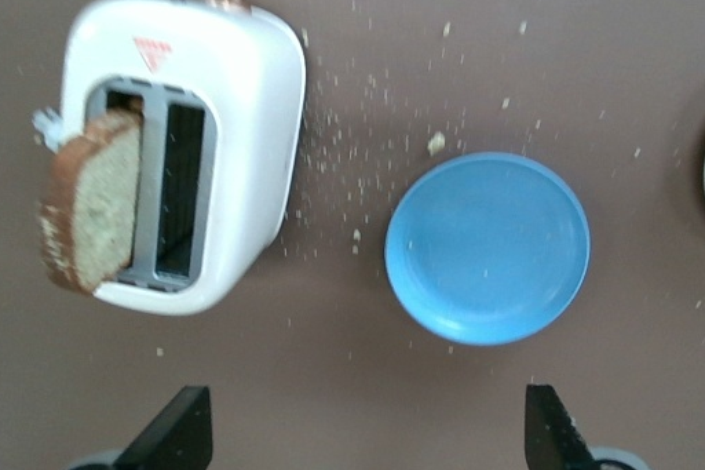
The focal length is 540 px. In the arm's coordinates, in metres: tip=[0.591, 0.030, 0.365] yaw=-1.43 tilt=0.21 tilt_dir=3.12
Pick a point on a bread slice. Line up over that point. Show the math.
Bread slice: pixel (88, 206)
Spot straight below the gripper: (405, 149)
Offset right in the image ≈ -0.181 m
Offset up in the image ≈ 0.015 m, after correcting for the viewing angle (in raw pixels, the point is below the landing spot)
Image right, in the arm's axes = (cos(yaw), sin(yaw)) = (cos(-1.43), sin(-1.43)) = (0.140, -0.990)
Image up, in the arm's axes = (-sin(yaw), cos(yaw)) = (0.990, 0.140)
Move = offset right * image right + offset up * image up = -0.181 * (0.140, -0.990) + 0.015 * (0.990, 0.140) = (-0.010, 0.181) m
New position = tip + move = (0.591, 0.030) + (-0.010, 0.181) = (0.581, 0.211) m
Distance to move = sqrt((-0.010)^2 + 0.181^2) = 0.181 m
Lined up already (within 0.02 m)? 0.181 >= 0.02, so no
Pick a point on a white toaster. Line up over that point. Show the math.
White toaster: pixel (214, 70)
Spot straight below the gripper: (405, 149)
Offset right in the image ≈ -0.115 m
Offset up in the image ≈ 0.087 m
Image right, in the arm's axes = (cos(yaw), sin(yaw)) = (cos(-1.43), sin(-1.43)) = (0.140, -0.990)
Image up, in the arm's axes = (-sin(yaw), cos(yaw)) = (0.990, 0.140)
Move = offset right * image right + offset up * image up = -0.115 * (0.140, -0.990) + 0.087 * (0.990, 0.140) = (0.070, 0.126) m
New position = tip + move = (0.591, 0.030) + (0.070, 0.126) = (0.661, 0.156) m
Distance to move = sqrt(0.070^2 + 0.126^2) = 0.144 m
Lined up already (within 0.02 m)? 0.144 >= 0.02, so no
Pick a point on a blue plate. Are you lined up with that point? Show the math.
Blue plate: pixel (486, 251)
Spot straight below the gripper: (405, 149)
Offset right in the image ≈ 0.079 m
Offset up in the image ≈ -0.105 m
Image right, in the arm's axes = (cos(yaw), sin(yaw)) = (cos(-1.43), sin(-1.43)) = (0.140, -0.990)
Image up, in the arm's axes = (-sin(yaw), cos(yaw)) = (0.990, 0.140)
Move = offset right * image right + offset up * image up = 0.079 * (0.140, -0.990) + (-0.105) * (0.990, 0.140) = (-0.093, -0.093) m
New position = tip + move = (0.591, 0.030) + (-0.093, -0.093) = (0.498, -0.063) m
Distance to move = sqrt((-0.093)^2 + (-0.093)^2) = 0.132 m
Lined up (within 0.02 m)? 0.132 >= 0.02, so no
